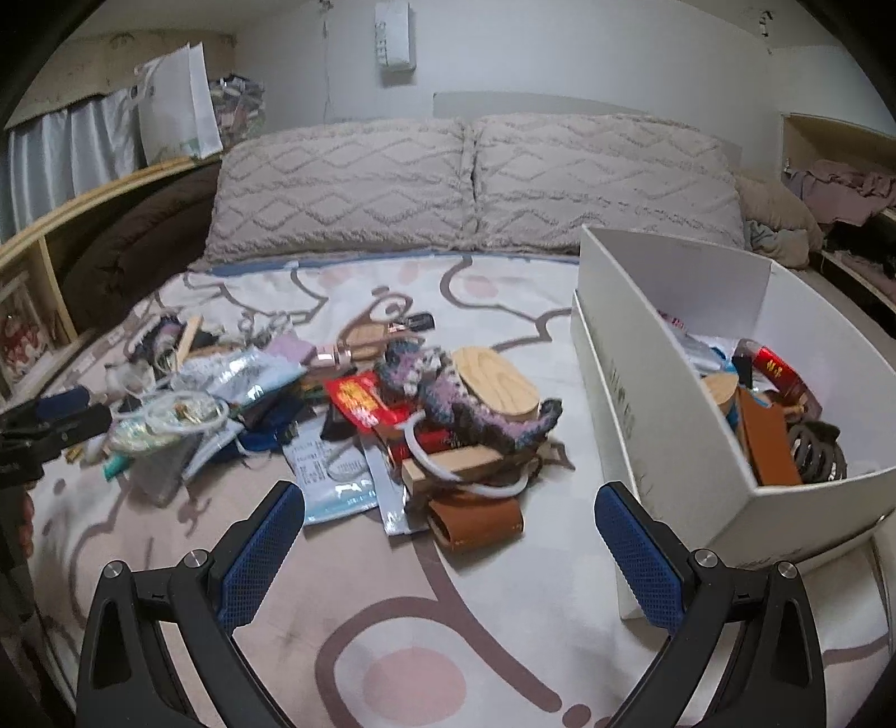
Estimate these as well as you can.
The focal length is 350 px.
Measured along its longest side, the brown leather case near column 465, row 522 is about 4.9 centimeters.
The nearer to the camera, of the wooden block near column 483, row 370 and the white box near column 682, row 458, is the white box.
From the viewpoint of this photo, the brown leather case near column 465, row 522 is 16.6 centimeters away.
